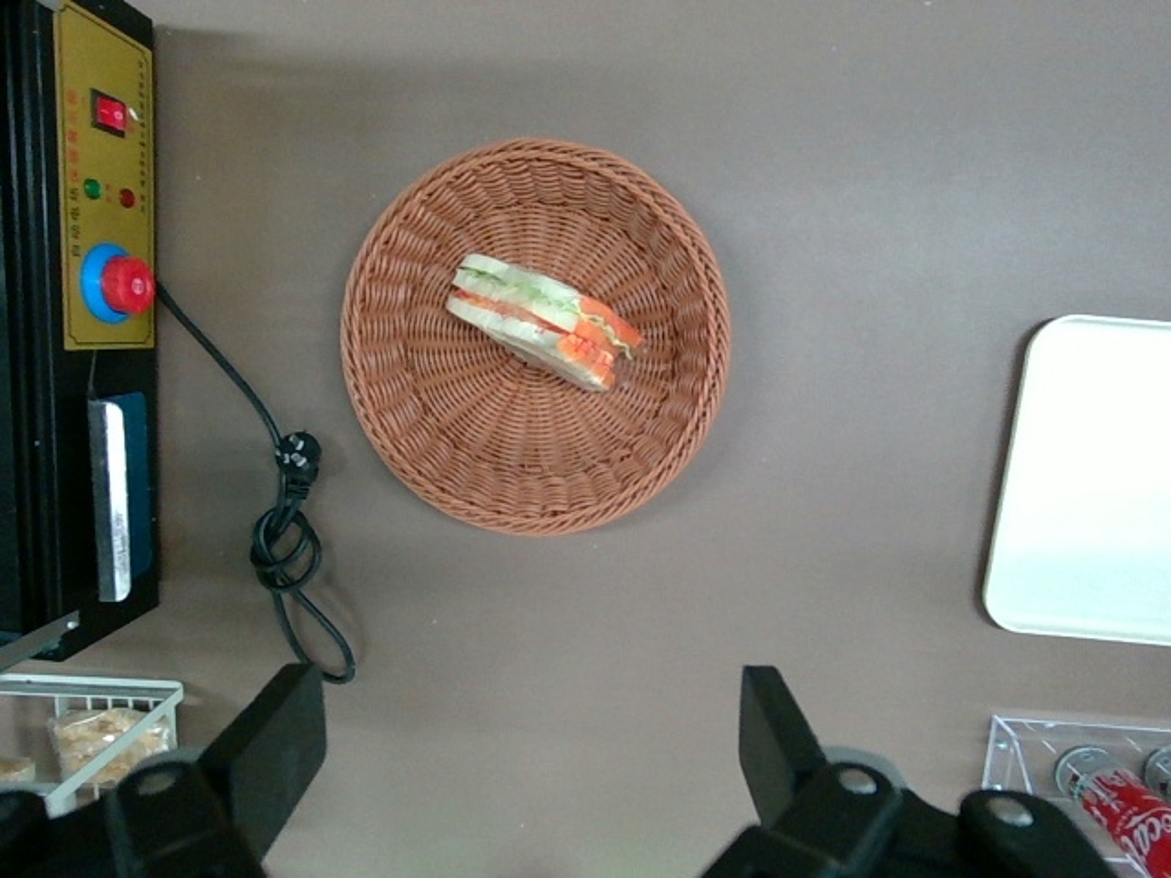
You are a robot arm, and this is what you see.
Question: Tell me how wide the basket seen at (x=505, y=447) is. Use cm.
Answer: Approx. 29.2 cm.

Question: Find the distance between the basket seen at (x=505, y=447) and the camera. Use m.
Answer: Approx. 0.589 m.

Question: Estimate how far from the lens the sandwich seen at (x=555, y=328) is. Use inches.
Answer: Approx. 18.0 in.

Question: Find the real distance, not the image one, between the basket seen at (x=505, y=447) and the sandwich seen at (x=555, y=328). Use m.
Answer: Approx. 0.159 m.

